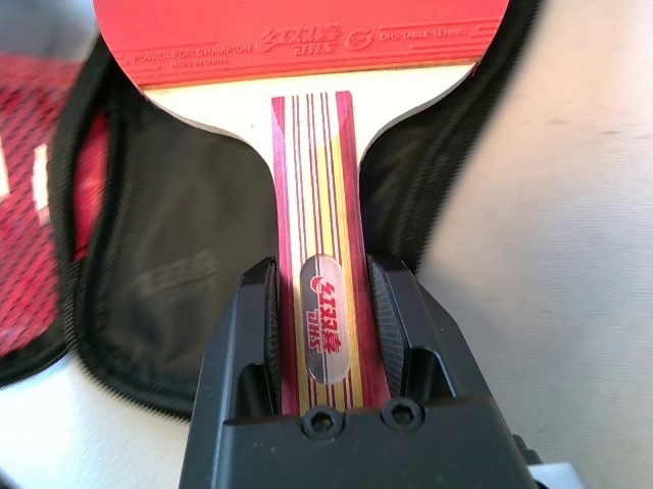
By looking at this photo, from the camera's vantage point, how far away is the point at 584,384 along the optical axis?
0.396 ft

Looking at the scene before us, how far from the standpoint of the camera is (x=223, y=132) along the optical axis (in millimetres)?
129

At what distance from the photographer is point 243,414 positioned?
7.3 centimetres

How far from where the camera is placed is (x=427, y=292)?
97 mm

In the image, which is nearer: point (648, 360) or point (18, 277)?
point (648, 360)

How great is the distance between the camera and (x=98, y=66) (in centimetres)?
15.4

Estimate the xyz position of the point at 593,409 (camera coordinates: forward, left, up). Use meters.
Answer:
(0.119, -0.082, -0.049)

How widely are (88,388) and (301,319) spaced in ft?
0.377

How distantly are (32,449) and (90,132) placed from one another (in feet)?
0.438

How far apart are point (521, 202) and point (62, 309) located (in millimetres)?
177

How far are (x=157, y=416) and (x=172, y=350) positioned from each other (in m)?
0.028

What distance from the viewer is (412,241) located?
135 millimetres

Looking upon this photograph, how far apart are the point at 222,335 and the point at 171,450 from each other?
0.330 ft

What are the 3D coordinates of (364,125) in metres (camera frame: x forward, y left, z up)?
(0.121, -0.013, 0.036)

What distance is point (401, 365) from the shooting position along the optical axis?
0.285ft

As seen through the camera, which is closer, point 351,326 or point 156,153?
point 351,326

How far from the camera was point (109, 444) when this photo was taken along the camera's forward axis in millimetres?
163

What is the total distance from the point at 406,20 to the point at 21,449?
22.1cm

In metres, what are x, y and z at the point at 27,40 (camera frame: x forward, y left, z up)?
(0.180, 0.132, 0.092)

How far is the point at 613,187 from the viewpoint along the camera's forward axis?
12.5 cm
